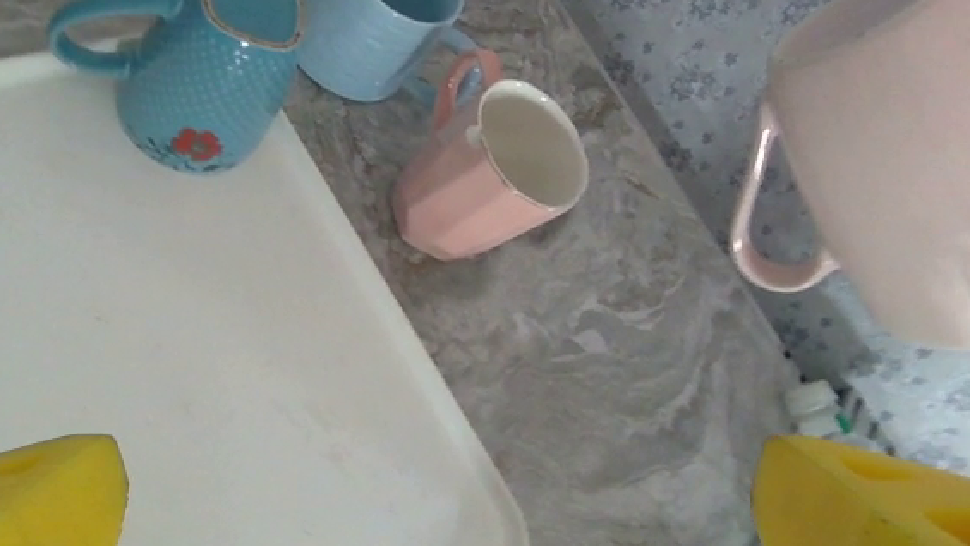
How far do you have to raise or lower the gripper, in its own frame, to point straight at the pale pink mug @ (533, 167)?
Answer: It's 8.0cm down in the gripper's frame.
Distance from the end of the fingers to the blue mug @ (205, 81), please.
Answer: 26.9cm from the fingertips.
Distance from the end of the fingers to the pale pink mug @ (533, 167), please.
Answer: 34.1cm from the fingertips.
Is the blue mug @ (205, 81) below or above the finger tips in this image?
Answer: The blue mug @ (205, 81) appears above the finger tips in the image.
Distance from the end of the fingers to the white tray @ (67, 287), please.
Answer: 28.6cm from the fingertips.
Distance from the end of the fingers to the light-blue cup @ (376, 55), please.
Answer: 36.6cm from the fingertips.
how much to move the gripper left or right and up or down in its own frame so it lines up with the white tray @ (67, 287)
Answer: You'd move 17.6cm left and 9.5cm down.
